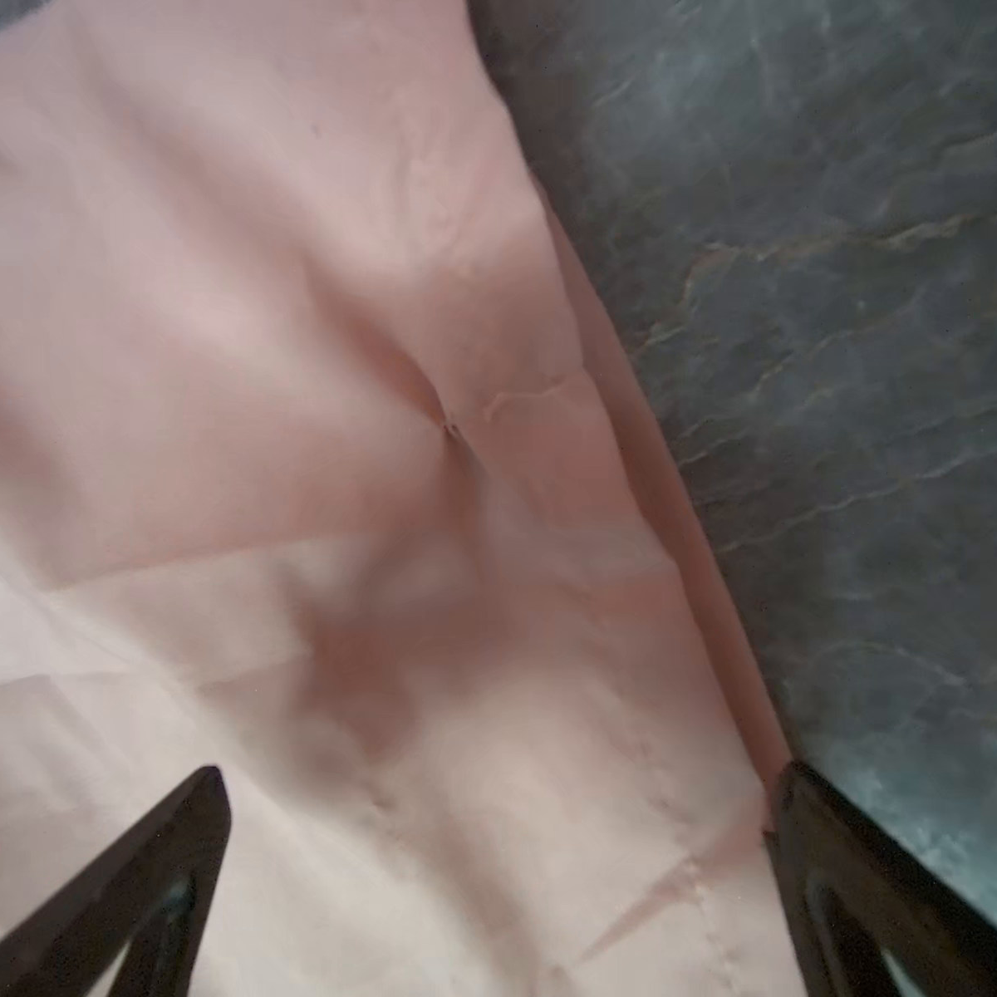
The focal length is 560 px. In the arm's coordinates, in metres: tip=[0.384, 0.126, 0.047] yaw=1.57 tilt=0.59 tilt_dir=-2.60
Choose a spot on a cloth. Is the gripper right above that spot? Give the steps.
Cloth: pixel (233, 316)
Spot straight below the gripper: (524, 742)
Offset right in the picture ~ -0.048 m
Offset up in the picture ~ 0.081 m
Picture right, in the arm's axes = (cos(yaw), sin(yaw)) = (cos(1.57), sin(1.57)) = (0.001, 1.000)
Picture up, in the arm's axes = (-sin(yaw), cos(yaw)) = (-1.000, 0.001)
Move = offset right * picture right + offset up * picture up = -0.048 * (0.001, 1.000) + 0.081 * (-1.000, 0.001) = (-0.081, -0.048) m
New position = tip + move = (0.384, 0.126) + (-0.081, -0.048) = (0.303, 0.078) m
Length of the move = sqrt((-0.081)**2 + (-0.048)**2) = 0.094 m
Lined up (within 0.02 m)? 0.094 >= 0.02, so no
